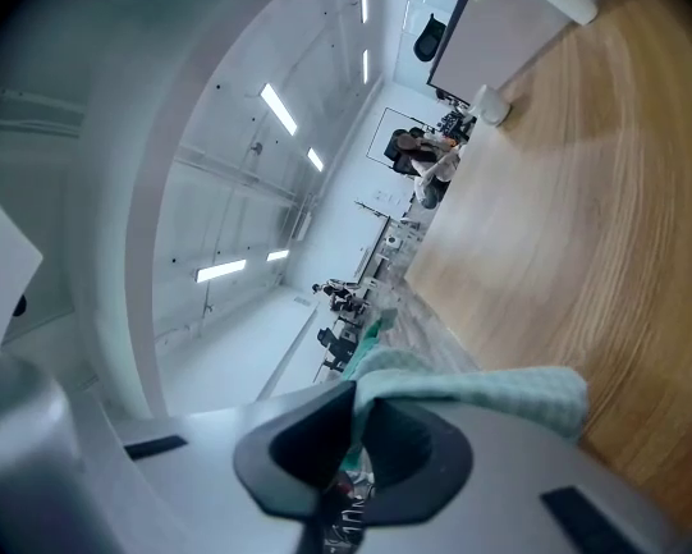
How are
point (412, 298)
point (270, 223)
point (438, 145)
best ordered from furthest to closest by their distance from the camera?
point (270, 223), point (412, 298), point (438, 145)

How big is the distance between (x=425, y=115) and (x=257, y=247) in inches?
229.62

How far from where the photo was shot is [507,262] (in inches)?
8.94

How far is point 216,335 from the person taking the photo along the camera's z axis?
11.286 feet

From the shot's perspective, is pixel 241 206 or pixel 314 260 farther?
pixel 314 260

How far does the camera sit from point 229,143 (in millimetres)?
2616

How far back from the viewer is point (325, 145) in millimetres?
5137

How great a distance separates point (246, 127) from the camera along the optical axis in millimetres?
2733

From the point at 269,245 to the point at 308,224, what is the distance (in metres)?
1.307

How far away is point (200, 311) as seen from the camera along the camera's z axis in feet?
10.749

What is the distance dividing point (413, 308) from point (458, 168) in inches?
79.16

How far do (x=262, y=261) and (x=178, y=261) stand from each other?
2.710 m

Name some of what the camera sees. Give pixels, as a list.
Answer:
- pouch (487,394)

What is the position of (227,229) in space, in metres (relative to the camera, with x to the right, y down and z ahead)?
(-2.320, -0.935, 3.425)

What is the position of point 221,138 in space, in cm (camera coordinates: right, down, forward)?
(-197.0, -218.7, 241.6)

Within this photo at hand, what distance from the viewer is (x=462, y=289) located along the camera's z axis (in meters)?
0.315

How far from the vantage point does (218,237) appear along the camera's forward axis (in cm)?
319.7

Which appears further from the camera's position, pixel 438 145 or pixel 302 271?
pixel 302 271
